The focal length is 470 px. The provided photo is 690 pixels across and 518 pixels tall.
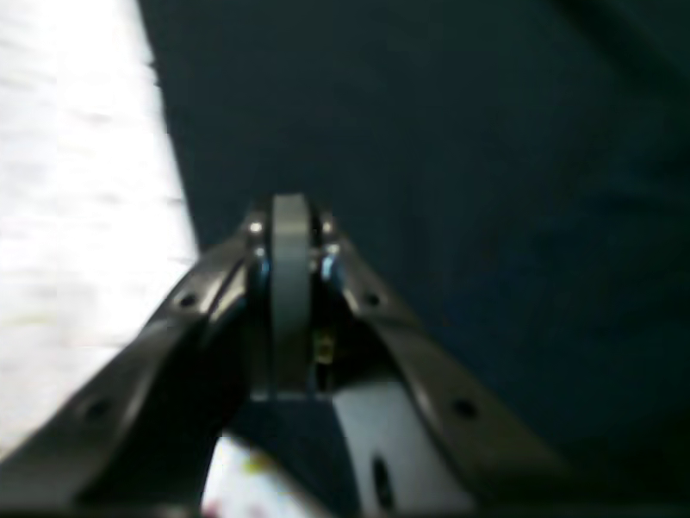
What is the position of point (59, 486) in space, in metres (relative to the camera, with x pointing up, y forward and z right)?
(-0.025, 0.047, -0.031)

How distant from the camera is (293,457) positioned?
0.662ft

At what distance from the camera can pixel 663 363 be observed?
23.5 cm

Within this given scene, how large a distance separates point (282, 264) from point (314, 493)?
138 millimetres

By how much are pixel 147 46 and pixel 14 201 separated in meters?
0.126

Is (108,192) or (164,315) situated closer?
(164,315)

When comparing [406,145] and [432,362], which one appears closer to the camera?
[432,362]

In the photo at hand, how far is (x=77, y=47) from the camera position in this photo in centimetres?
27.8

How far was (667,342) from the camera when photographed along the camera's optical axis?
239 mm

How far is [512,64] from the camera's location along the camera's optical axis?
29.4 cm

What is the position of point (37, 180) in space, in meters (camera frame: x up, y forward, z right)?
(0.044, 0.241, -0.172)

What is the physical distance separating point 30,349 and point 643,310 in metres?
0.296

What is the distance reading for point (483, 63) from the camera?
0.293 meters

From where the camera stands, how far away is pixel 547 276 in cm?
24.6

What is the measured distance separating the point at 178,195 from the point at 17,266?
0.297 ft

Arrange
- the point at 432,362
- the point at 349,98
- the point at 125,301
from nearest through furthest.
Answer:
the point at 432,362 < the point at 125,301 < the point at 349,98

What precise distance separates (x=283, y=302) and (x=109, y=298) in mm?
160

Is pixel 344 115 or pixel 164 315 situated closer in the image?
pixel 164 315

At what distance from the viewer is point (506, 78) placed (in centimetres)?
29.0

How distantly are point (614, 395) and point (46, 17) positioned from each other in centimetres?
39.3

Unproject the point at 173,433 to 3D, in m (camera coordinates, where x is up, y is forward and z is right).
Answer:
(-0.027, 0.070, -0.027)

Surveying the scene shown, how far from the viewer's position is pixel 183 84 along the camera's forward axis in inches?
10.74

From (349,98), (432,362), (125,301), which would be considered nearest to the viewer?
(432,362)
